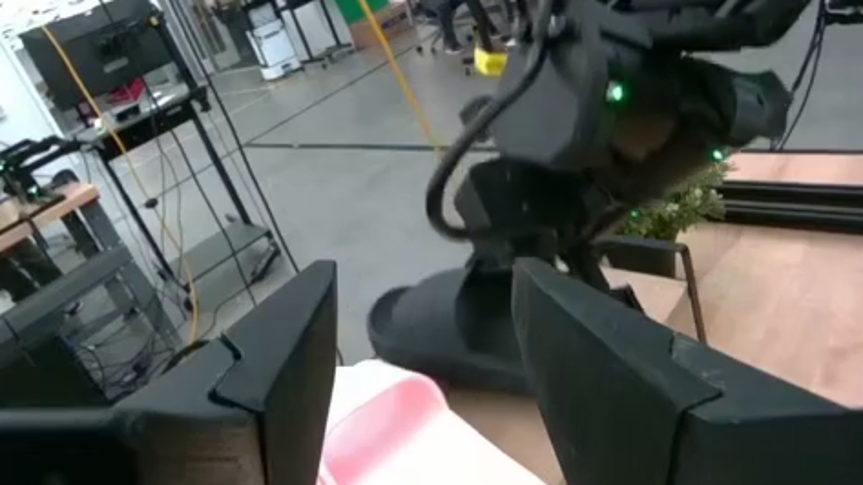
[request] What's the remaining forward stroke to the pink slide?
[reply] 7.8 inches.
